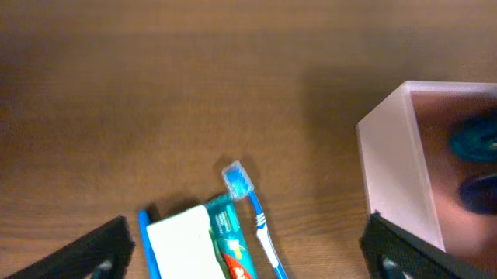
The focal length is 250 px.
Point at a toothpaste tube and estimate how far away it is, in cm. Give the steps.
Position in the image: (225, 224)
Endpoints: (218, 243), (242, 235)
Size in the image = sqrt((242 - 218)**2 + (243 - 235)**2) = 25 px
Physical size ~ 2.4 cm
Depth = focal length * physical size / size in the image = 250 * 2.4 / 25 = 24.0 cm
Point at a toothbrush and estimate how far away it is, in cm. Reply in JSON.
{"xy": [235, 177], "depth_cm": 27.0}
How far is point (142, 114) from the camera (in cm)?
30.5
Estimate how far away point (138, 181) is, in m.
0.28
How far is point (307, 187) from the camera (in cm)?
28.2
